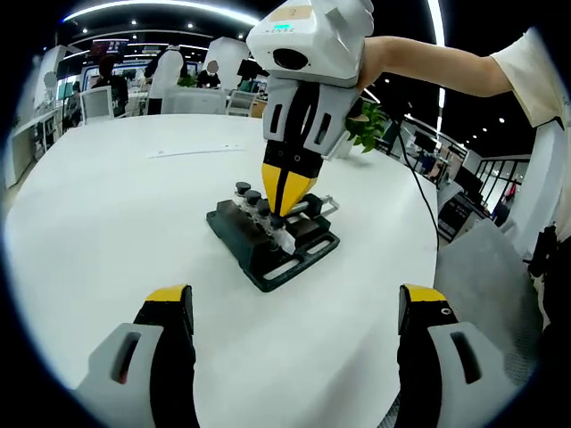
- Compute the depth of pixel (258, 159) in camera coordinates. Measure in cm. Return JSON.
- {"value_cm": 48.8}
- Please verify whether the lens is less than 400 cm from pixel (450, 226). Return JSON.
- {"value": true}
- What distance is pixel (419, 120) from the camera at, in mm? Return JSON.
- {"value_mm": 4381}
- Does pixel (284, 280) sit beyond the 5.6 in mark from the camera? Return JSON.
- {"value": true}
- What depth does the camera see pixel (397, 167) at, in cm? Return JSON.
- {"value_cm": 123.4}
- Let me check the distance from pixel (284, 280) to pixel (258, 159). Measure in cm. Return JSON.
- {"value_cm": 37.1}
